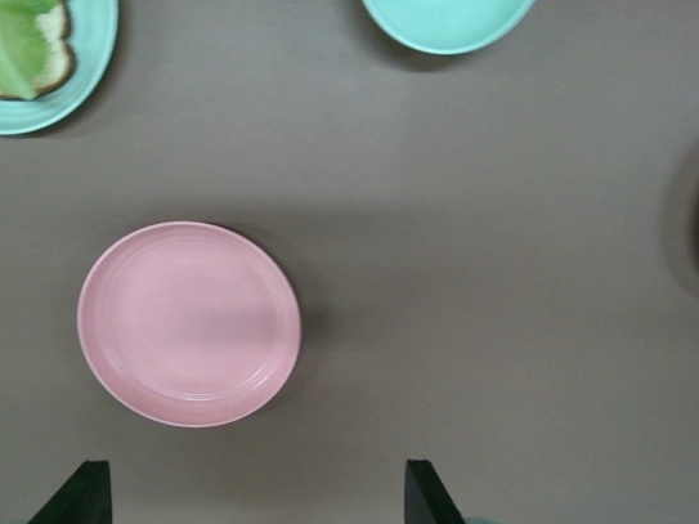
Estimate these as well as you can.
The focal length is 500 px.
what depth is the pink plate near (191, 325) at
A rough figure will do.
467 mm

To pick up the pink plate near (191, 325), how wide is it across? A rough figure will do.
198 mm

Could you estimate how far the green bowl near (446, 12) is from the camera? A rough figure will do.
382 mm

